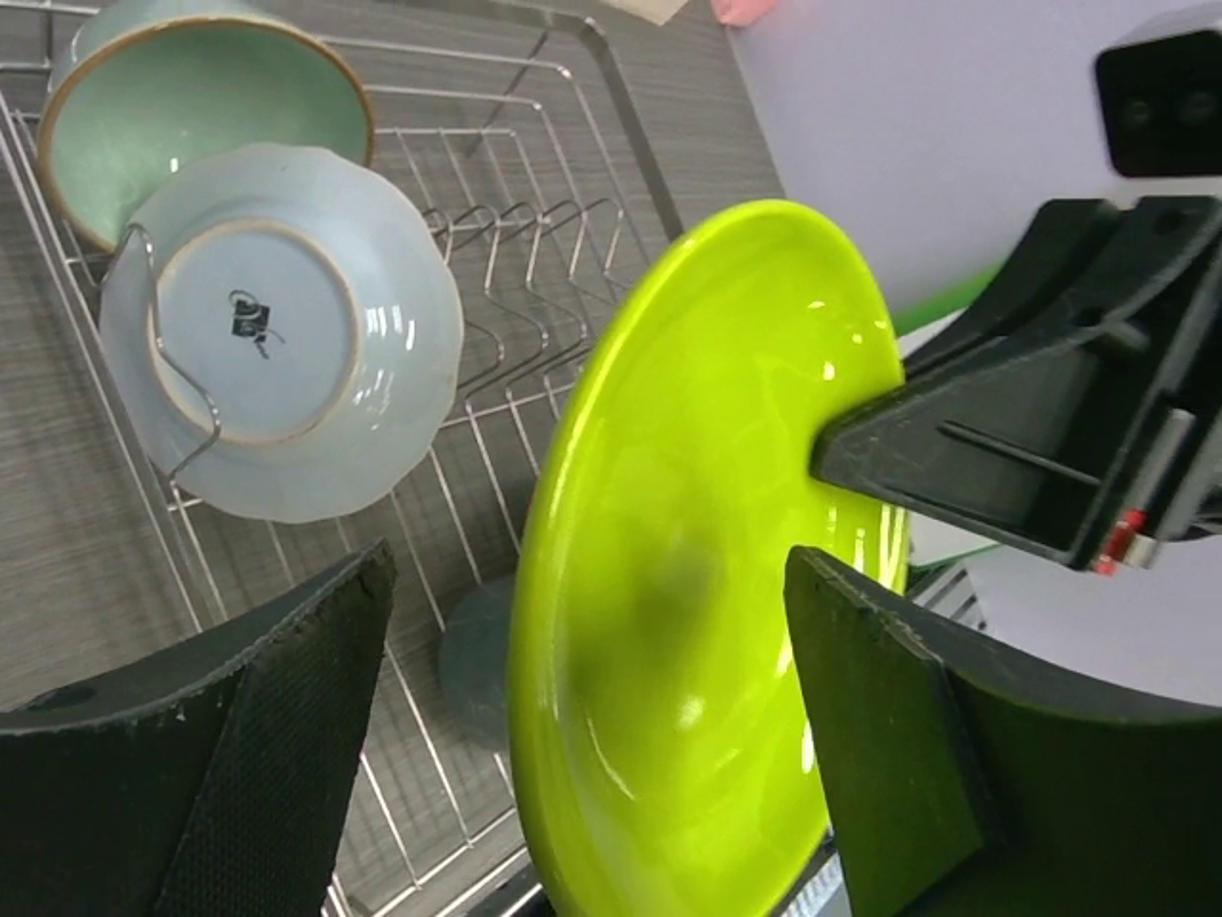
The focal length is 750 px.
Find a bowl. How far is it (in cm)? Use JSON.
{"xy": [188, 100], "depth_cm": 27.2}
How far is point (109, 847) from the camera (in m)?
0.061
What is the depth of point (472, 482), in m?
0.427
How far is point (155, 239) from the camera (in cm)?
27.8
